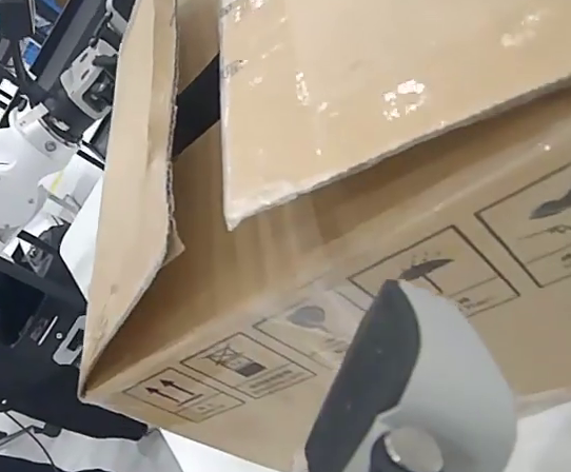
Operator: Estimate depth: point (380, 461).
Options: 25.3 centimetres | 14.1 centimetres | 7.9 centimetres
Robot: 7.9 centimetres
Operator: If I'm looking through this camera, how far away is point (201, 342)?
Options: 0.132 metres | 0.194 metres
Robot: 0.194 metres
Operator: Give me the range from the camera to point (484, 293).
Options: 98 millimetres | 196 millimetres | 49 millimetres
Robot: 196 millimetres
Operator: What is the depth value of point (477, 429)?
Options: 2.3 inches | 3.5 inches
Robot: 3.5 inches
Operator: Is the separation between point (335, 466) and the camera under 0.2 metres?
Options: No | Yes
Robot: Yes
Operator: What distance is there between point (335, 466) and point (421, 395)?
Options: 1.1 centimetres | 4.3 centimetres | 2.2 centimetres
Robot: 2.2 centimetres
